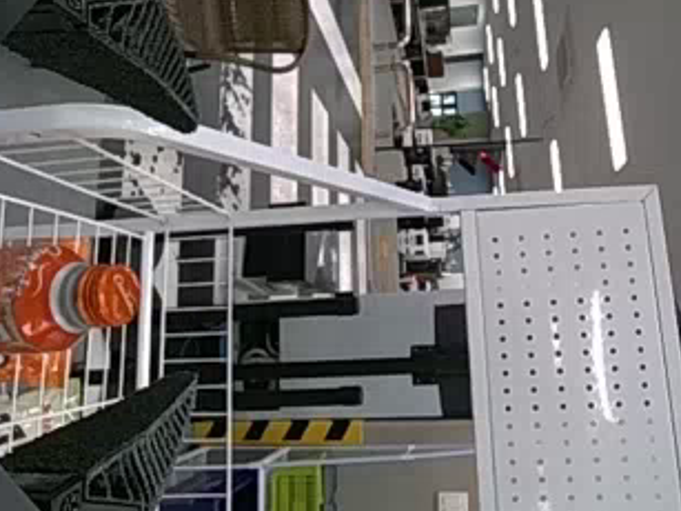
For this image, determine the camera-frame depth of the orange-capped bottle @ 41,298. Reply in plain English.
28.7cm or so.
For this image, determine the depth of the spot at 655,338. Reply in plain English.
41.5cm or so.
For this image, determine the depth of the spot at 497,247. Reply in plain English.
45.9cm or so.
